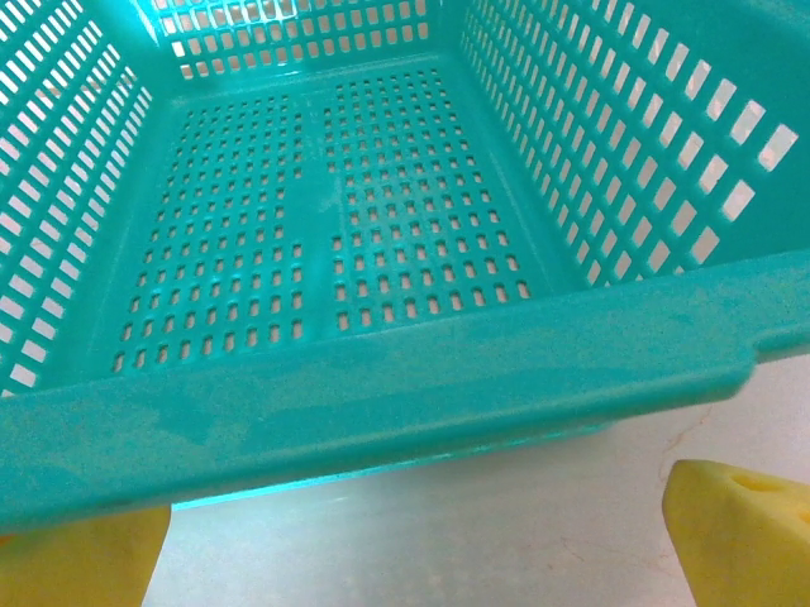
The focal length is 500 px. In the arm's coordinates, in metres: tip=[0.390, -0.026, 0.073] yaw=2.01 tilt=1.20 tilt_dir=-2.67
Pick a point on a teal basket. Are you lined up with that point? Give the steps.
Teal basket: at (319, 237)
Spot straight below the gripper: (414, 487)
Error right in the picture ~ -0.045 m
Error up in the picture ~ 0.138 m
Picture right, in the arm's axes = (cos(yaw), sin(yaw)) = (cos(2.01), sin(2.01)) = (-0.425, 0.905)
Picture up, in the arm's axes = (-sin(yaw), cos(yaw)) = (-0.905, -0.425)
Move = error right * picture right + error up * picture up = -0.045 * (-0.425, 0.905) + 0.138 * (-0.905, -0.425) = (-0.106, -0.099) m
New position = tip + move = (0.390, -0.026) + (-0.106, -0.099) = (0.284, -0.125) m
Length of the move = sqrt((-0.106)**2 + (-0.099)**2) = 0.145 m
Lined up (within 0.02 m)? 0.145 >= 0.02, so no
